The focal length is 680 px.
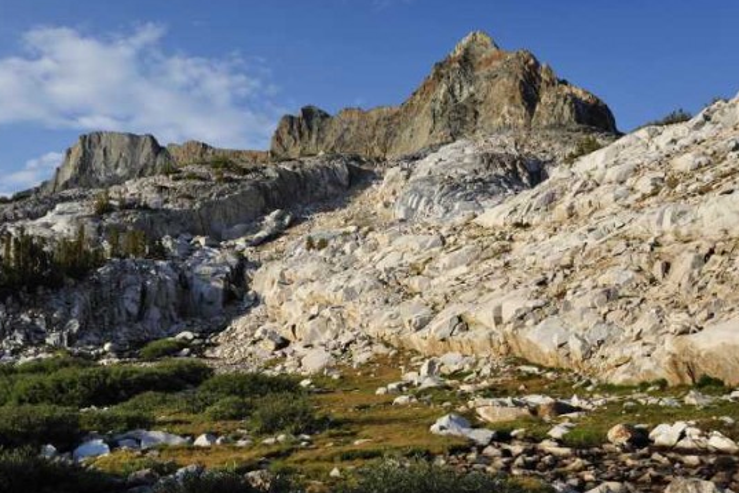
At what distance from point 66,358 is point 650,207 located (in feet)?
97.4

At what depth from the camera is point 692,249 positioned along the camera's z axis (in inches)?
907

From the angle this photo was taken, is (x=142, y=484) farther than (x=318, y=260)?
No

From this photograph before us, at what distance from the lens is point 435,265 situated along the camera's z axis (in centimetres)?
3590

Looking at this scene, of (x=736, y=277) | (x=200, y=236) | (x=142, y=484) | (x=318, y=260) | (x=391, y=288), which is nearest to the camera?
(x=142, y=484)

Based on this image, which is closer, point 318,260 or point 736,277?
point 736,277

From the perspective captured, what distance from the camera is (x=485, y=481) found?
9.10 meters

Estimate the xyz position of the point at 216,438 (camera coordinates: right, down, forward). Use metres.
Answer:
(-3.78, 4.75, 16.66)

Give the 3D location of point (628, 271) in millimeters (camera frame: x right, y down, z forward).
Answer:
(9190, 904, 24160)

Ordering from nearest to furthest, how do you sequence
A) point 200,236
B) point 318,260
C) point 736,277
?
1. point 736,277
2. point 318,260
3. point 200,236

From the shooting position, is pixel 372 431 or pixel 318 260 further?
pixel 318 260

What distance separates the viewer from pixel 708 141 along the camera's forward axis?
104 feet

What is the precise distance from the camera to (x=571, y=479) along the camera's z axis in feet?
36.1

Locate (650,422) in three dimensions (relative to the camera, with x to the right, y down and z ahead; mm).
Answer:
(6083, 3803, 14744)

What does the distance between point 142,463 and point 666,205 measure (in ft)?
69.8

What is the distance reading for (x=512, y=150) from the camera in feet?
226

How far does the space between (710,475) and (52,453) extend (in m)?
13.4

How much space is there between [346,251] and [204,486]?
1488 inches

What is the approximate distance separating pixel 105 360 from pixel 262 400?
21.4 m

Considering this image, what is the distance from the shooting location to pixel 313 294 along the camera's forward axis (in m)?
41.4

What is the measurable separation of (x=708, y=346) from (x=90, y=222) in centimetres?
5643

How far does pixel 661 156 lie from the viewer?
1291 inches

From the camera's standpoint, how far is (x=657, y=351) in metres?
20.0
